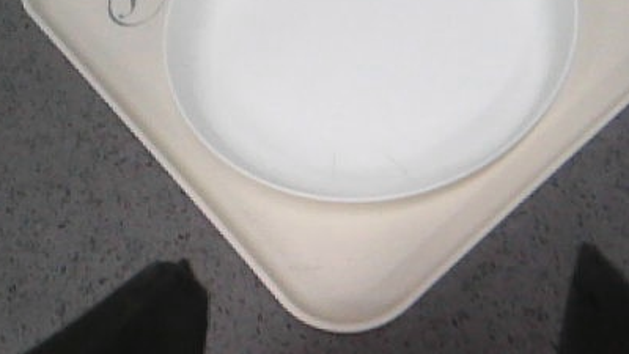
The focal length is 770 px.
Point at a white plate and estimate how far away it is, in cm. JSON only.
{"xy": [370, 27], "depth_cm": 36.0}
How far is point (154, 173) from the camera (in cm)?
34.1
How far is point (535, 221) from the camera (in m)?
0.312
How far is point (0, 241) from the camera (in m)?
0.334
